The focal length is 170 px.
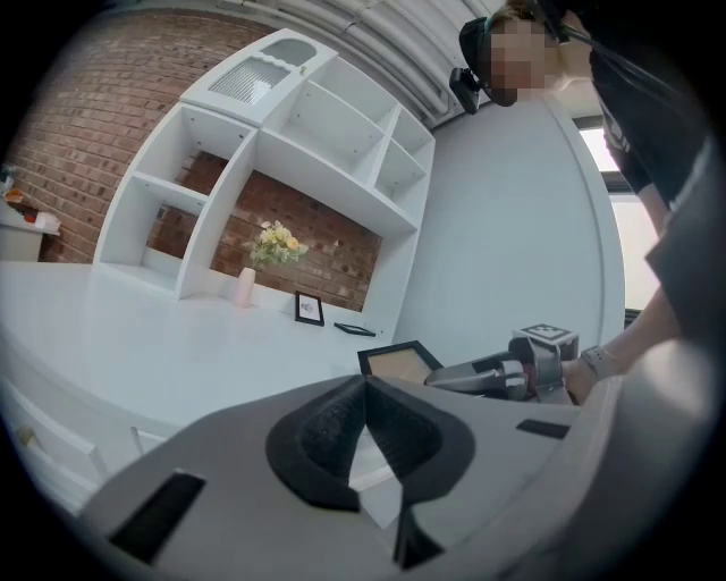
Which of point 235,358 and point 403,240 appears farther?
point 403,240

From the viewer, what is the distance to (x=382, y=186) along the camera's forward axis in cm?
86.8

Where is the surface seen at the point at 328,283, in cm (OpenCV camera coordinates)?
(-16.8, -2.8, 83.6)

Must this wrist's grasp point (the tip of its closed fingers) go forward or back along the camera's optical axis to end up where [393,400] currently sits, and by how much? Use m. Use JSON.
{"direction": "back", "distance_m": 0.032}

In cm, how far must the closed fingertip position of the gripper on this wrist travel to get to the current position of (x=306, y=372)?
18.1

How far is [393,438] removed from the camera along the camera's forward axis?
74 mm

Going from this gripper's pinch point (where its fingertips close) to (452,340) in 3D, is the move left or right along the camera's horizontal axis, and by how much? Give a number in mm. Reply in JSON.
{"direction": "right", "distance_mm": 430}

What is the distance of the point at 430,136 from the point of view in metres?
0.744

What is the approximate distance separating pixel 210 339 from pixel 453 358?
0.882 m

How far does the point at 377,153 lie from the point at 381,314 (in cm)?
67.2

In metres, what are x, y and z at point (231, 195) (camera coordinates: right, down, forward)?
(-0.414, -0.296, 0.426)

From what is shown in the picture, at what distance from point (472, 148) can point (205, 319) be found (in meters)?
1.681

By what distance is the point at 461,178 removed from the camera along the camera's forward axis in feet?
3.096

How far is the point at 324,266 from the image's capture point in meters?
0.817

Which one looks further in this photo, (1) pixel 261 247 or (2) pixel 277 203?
(2) pixel 277 203

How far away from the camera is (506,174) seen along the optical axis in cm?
68.7

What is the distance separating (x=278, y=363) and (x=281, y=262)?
0.364 metres

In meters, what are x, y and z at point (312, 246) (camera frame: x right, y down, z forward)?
(-0.234, -0.198, 0.774)

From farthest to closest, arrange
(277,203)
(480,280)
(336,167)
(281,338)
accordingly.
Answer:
(480,280)
(277,203)
(336,167)
(281,338)

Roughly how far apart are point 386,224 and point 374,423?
0.768 meters

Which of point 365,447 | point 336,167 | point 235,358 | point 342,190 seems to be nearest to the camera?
point 365,447

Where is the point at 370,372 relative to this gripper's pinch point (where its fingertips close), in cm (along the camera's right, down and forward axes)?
(0.3, 6.5, 11.5)

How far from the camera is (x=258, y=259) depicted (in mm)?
496

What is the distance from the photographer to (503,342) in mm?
572

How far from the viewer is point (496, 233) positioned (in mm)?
704

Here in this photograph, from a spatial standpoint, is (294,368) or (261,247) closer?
(294,368)

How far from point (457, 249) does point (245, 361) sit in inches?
39.95
